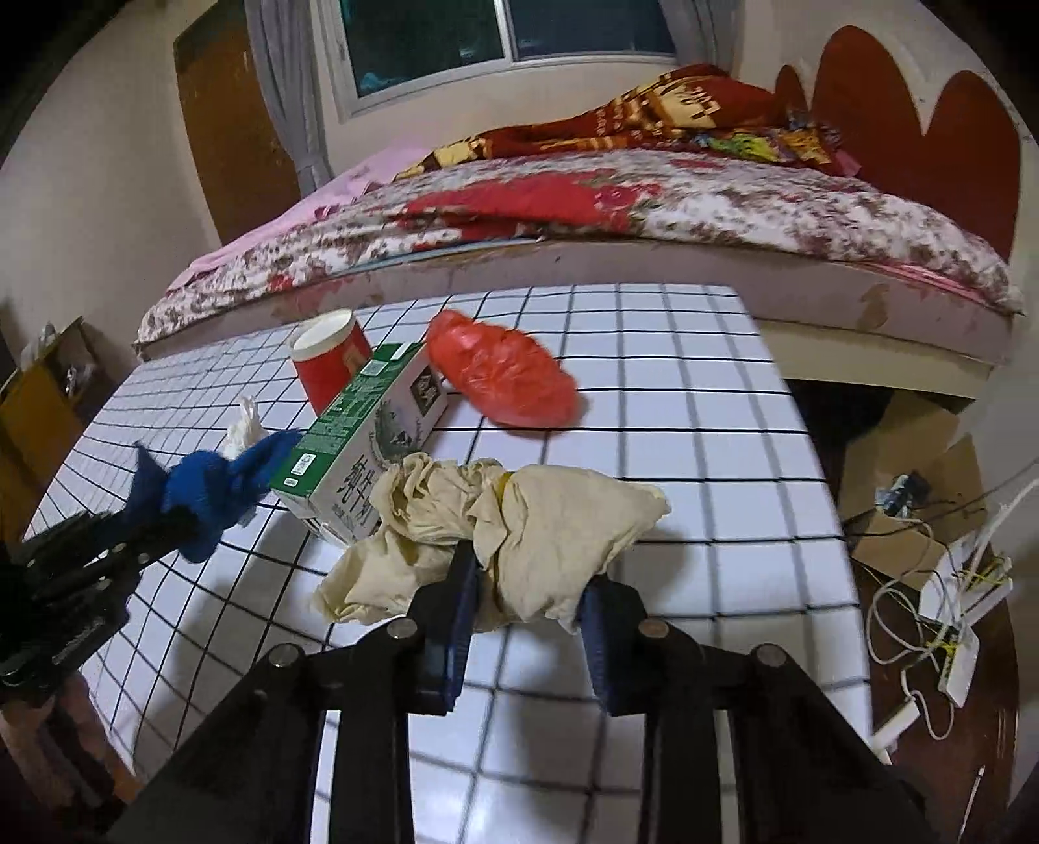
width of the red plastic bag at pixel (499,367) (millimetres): 52
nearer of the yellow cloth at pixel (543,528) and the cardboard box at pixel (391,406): yellow cloth
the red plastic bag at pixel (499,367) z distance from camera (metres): 0.220
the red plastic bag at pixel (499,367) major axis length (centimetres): 10.5
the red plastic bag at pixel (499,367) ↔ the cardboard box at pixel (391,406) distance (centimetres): 6.8
